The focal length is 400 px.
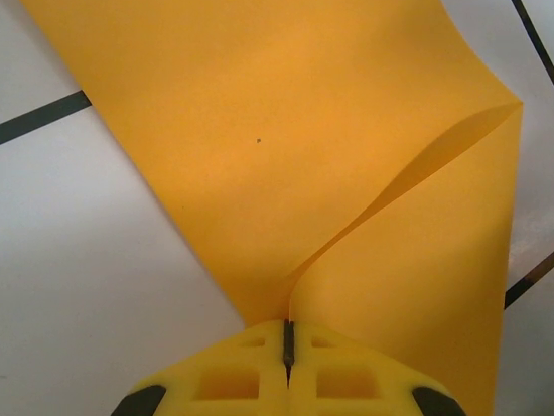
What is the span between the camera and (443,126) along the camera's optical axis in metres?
0.107

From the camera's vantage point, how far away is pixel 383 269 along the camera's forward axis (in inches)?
3.90

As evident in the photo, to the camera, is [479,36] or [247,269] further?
[479,36]

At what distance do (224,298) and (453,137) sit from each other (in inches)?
2.91

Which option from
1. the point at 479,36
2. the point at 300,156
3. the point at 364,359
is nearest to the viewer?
the point at 364,359

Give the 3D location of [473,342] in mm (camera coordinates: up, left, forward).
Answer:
(-36, -53, 106)

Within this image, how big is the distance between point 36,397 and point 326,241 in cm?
6.9

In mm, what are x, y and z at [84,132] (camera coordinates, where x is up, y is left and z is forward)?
(16, 42, 86)

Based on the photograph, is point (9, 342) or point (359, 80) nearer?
point (9, 342)

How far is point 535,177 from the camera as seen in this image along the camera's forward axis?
0.120 m

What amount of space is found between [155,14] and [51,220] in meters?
0.050

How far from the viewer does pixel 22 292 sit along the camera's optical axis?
8.1 centimetres

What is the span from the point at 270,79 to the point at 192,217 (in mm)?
37

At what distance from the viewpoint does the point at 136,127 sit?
8.7 centimetres

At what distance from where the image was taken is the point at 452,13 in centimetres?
11.5

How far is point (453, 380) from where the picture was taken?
0.339 ft

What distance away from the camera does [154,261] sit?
0.089 meters

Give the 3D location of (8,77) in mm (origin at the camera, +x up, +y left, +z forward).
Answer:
(27, 56, 83)

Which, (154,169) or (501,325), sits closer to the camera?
(154,169)

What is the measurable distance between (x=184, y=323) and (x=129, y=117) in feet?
0.155

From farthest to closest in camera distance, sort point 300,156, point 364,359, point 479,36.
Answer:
point 479,36 → point 300,156 → point 364,359

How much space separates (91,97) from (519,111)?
0.387ft

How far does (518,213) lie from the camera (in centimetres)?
11.7
